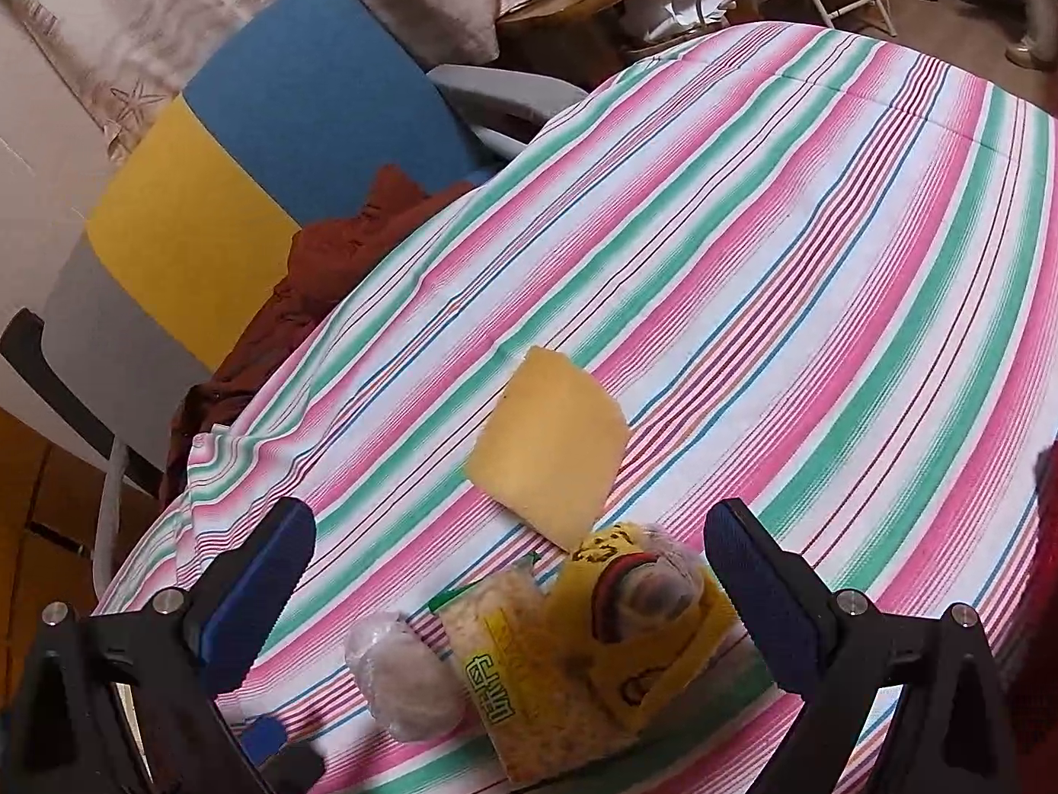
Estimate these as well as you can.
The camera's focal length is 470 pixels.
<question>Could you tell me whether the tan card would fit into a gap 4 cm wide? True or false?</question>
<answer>False</answer>
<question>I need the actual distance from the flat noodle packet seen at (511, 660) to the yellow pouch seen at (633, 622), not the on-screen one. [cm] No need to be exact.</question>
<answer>Around 7 cm</answer>
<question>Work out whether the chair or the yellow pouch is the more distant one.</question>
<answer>The chair</answer>
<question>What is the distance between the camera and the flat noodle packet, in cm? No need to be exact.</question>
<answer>Around 16 cm</answer>
